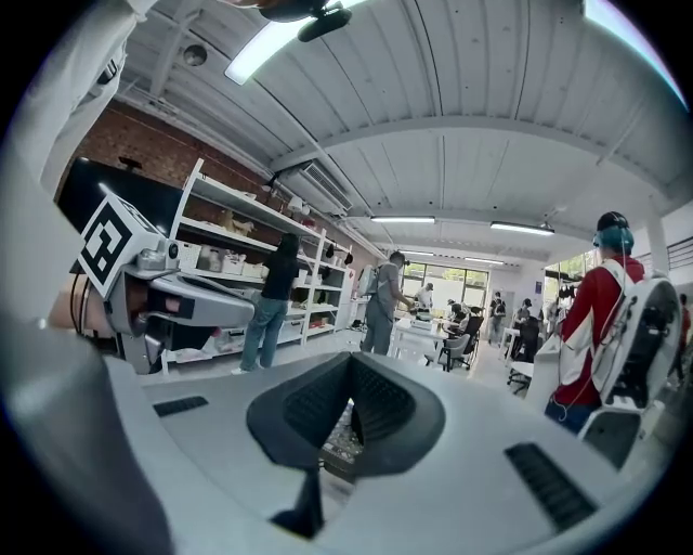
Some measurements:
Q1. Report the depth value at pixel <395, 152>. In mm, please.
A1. 1759

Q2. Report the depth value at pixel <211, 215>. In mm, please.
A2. 1599

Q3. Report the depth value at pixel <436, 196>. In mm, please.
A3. 2457

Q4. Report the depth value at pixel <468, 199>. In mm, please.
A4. 2253

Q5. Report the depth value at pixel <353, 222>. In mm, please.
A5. 4405

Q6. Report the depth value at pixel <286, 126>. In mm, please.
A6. 1515

